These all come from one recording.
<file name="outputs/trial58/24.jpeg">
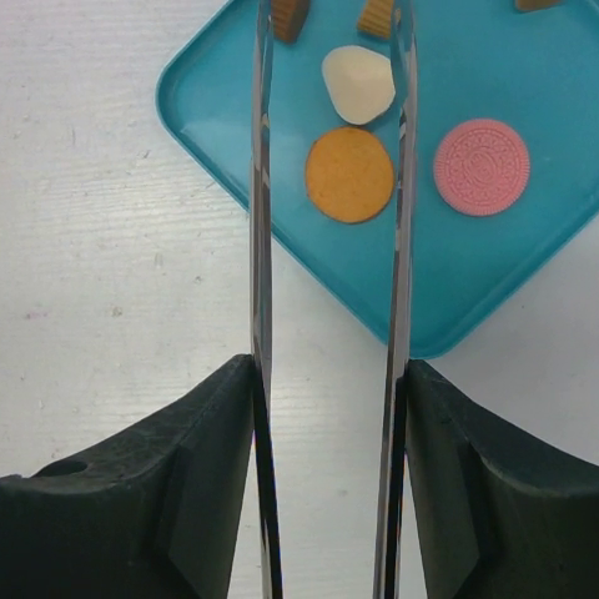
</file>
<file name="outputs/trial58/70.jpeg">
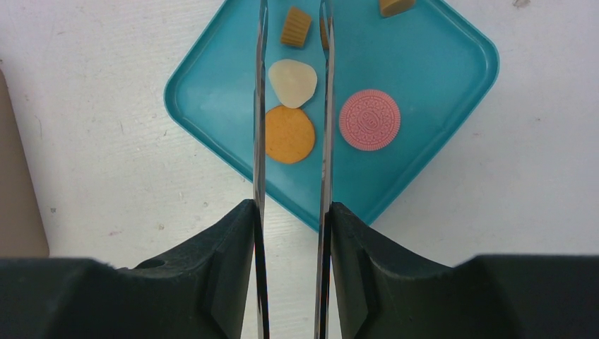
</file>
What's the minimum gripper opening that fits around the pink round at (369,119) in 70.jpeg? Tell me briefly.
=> About 4.4 cm across.
